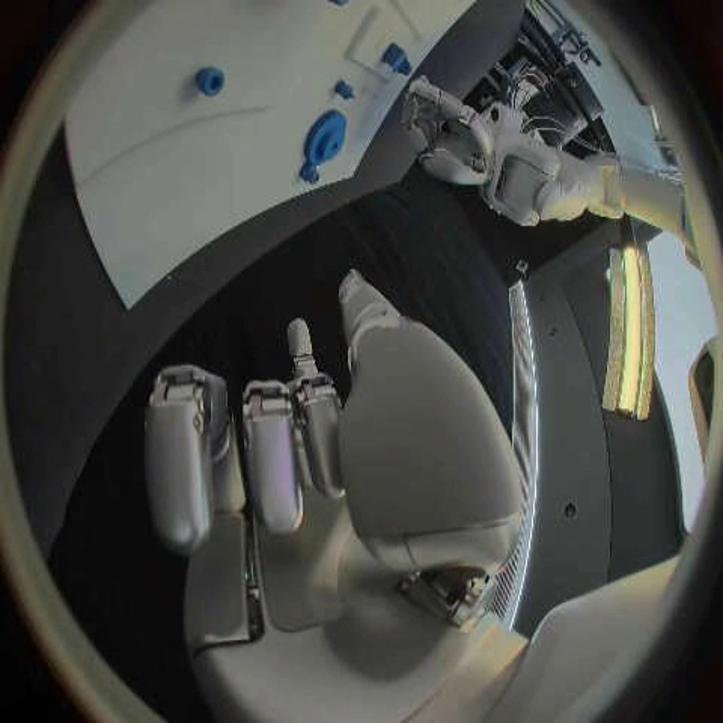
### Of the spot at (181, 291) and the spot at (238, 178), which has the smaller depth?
spot at (238, 178)

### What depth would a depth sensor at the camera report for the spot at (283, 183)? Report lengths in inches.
7.8

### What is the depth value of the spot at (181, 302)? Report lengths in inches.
7.0

